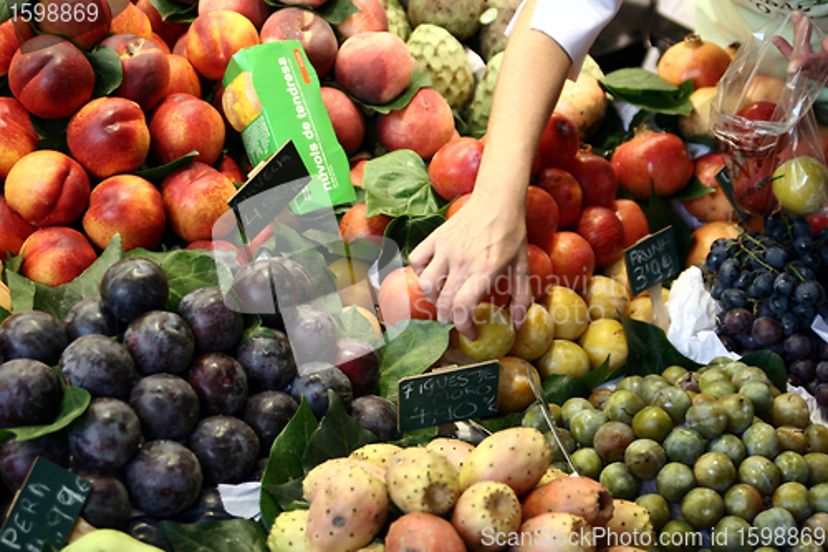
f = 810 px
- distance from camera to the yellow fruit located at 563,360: 800 millimetres
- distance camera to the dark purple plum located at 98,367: 572 millimetres
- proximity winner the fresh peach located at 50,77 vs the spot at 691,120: the fresh peach located at 50,77
